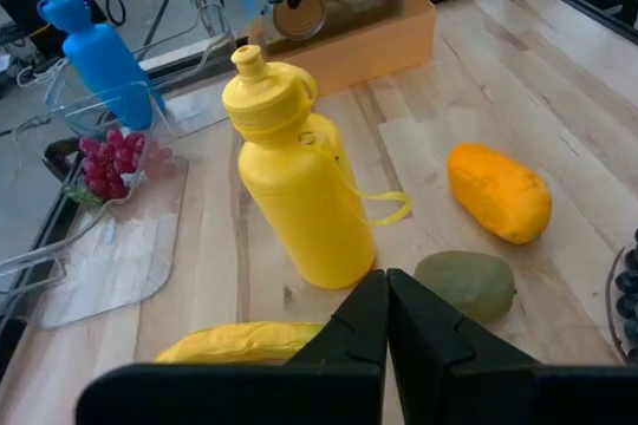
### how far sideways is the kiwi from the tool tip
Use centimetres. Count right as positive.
6.6

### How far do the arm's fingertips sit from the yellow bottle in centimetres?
13.8

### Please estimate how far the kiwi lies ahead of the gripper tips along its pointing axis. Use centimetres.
12.8

